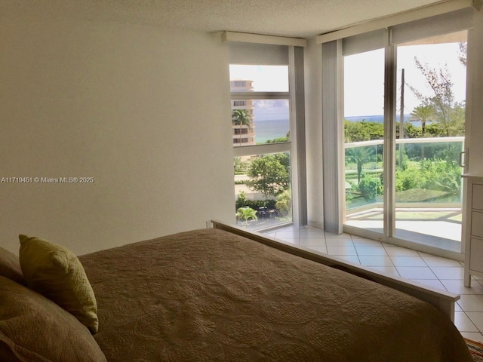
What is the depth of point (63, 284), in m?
1.473
